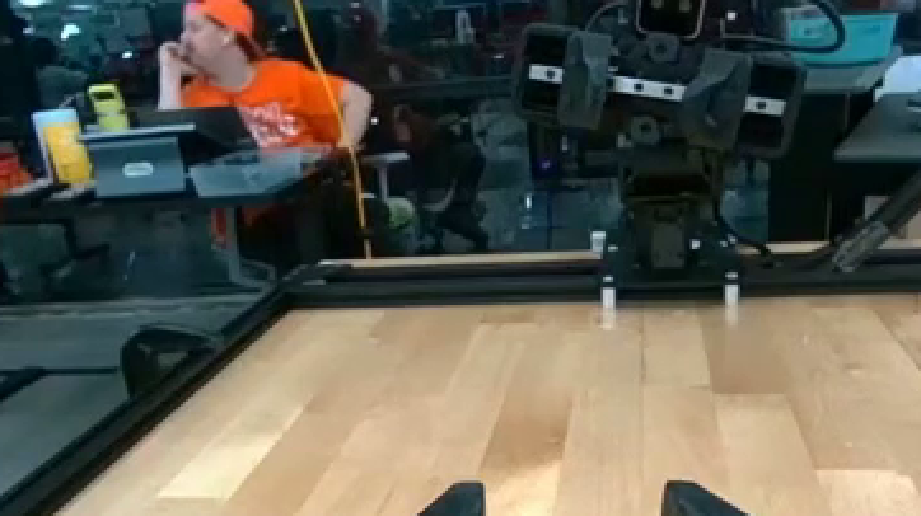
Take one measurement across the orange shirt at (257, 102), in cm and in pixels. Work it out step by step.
Actual size: about 48.4 cm
Opposite edges: (184, 102), (334, 102)
Size in pixels = 334 - 184 = 150 px
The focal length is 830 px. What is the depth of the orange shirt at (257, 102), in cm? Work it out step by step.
Distance = focal length * actual size / size in pixels = 830 * 48.4 / 150 = 267.8 cm
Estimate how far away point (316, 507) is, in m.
0.46
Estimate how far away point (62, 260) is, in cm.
389.0
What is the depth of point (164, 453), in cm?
54.2
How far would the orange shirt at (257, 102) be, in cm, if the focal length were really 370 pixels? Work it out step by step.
Distance = focal length * actual size / size in pixels = 370 * 48.4 / 150 = 119.4 cm
